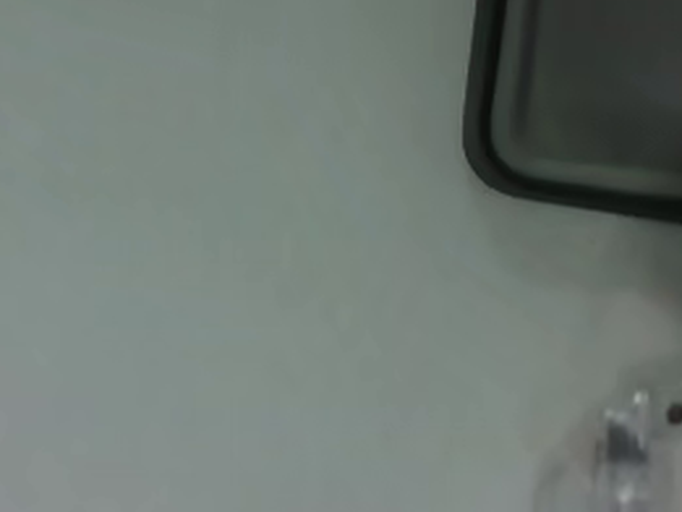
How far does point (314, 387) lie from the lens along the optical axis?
0.22 meters

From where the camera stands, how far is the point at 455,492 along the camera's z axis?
22.3 cm

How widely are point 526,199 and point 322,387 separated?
1.54 inches

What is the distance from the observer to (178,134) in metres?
0.22

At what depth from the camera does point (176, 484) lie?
0.718 feet

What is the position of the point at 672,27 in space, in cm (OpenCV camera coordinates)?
(4.5, -3.1, 21.7)

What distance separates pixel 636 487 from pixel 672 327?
0.02 metres

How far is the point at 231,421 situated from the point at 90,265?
2.9 centimetres

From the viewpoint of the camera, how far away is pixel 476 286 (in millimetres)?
225

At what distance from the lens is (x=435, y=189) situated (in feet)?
0.74

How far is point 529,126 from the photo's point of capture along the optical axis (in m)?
0.22

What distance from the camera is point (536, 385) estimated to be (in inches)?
8.87

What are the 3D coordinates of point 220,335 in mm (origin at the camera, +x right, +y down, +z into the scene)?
(-17, 11, 221)

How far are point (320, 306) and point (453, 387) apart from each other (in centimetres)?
2.2

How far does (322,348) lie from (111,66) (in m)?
0.05

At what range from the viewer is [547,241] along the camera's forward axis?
22.6 cm

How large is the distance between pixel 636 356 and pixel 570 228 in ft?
0.07

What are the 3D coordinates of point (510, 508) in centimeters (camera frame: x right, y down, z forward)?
(2.4, 3.5, 22.4)
